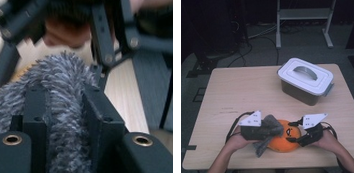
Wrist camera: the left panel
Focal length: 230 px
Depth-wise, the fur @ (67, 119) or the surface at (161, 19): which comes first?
the fur @ (67, 119)
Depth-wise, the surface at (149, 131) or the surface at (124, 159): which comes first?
the surface at (124, 159)
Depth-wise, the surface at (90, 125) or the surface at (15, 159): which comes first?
the surface at (15, 159)
